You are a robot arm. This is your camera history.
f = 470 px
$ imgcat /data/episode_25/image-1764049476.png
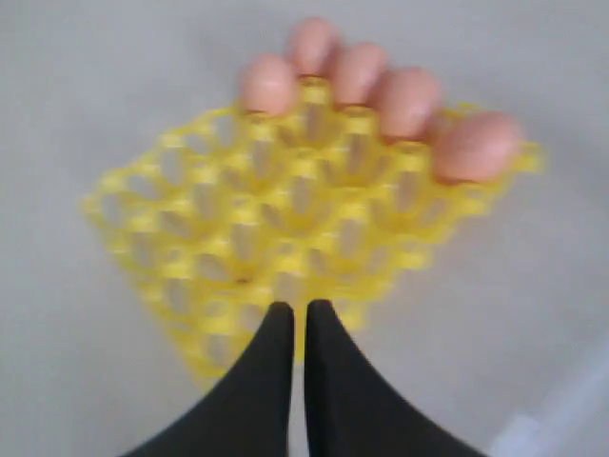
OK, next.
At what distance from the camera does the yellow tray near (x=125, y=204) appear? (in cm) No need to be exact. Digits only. 36
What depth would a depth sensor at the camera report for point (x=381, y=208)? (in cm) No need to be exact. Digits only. 29
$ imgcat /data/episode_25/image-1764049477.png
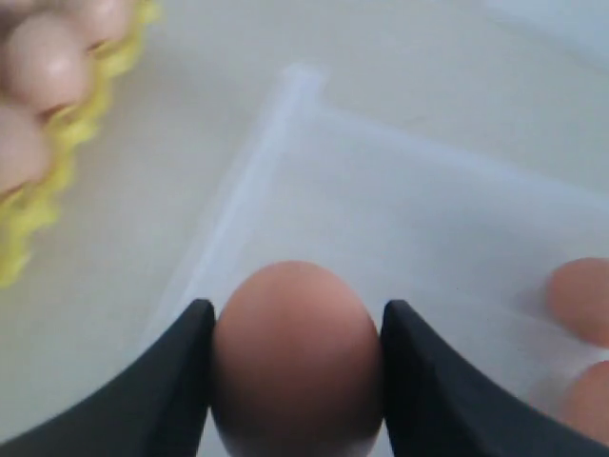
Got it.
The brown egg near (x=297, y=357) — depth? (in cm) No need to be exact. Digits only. 9
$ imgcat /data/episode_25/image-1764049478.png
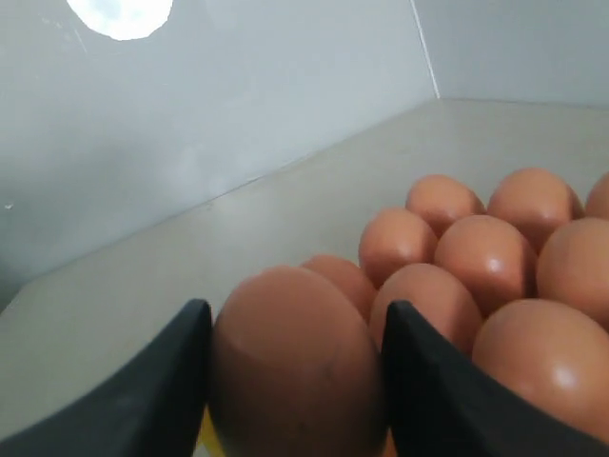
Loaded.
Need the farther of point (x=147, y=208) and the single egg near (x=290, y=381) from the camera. point (x=147, y=208)
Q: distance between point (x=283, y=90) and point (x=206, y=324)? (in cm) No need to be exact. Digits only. 63
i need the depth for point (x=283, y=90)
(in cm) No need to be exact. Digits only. 70
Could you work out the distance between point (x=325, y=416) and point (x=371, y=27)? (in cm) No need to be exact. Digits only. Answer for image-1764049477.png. 32
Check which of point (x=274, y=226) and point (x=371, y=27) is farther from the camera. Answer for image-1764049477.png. point (x=371, y=27)
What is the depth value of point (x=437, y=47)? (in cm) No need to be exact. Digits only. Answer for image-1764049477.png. 35
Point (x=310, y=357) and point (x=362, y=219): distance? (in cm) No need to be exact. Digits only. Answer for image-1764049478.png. 35
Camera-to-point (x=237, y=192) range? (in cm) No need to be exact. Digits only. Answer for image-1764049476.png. 32
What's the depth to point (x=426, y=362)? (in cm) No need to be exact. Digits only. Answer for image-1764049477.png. 9
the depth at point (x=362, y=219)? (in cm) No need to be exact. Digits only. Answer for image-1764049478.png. 44
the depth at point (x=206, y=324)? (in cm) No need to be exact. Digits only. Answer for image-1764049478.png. 11
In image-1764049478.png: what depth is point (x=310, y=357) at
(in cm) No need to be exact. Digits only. 9
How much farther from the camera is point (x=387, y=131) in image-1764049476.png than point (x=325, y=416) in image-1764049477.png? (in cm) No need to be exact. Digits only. 22
